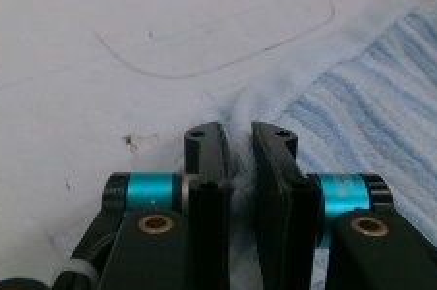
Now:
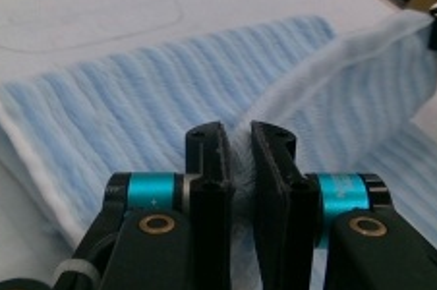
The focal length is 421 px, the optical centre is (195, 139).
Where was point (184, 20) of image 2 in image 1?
[337, 16]
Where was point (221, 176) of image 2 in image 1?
on the gripper
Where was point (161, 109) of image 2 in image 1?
[337, 152]
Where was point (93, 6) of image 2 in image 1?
[236, 7]
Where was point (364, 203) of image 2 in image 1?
on the gripper
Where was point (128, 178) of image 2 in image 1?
on the gripper
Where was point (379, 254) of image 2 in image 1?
on the gripper
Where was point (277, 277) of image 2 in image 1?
on the gripper
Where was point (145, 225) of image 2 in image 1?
on the gripper
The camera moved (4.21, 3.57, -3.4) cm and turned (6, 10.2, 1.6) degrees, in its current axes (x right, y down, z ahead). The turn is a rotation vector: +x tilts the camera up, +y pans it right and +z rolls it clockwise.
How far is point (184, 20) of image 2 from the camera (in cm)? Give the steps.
Same point in image 1: (337, 16)
Lens distortion: small
Without the rotation = (337, 16) rotated by (-6, -10.2, -1.6) degrees = (252, 64)
Shift in x = 252 - 184 = 68 px
Pixels from centre = 252 - 195 = 57 px
Depth = (focal length * move right - pixels from centre * move ahead) / shift = (421 * 4.21 - 57 * (-3.4)) / 68 = (1772.41 - (-193.8)) / 68 = 1966.21 / 68 = 28.9 cm
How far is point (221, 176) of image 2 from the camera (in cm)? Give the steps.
Same point in image 1: it moves with the camera, so can't triangulate
Estimated depth ~ 8.1 cm
